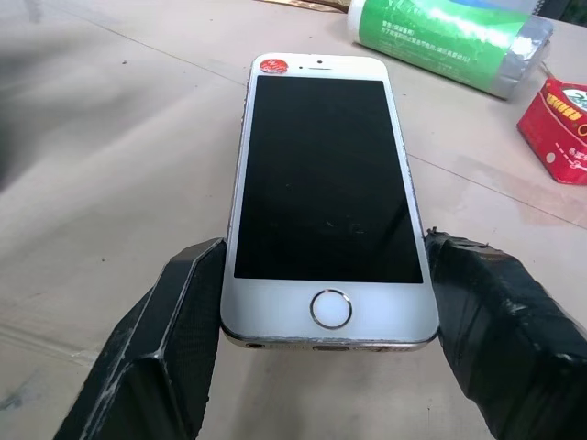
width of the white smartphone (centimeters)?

About 5.5 centimetres

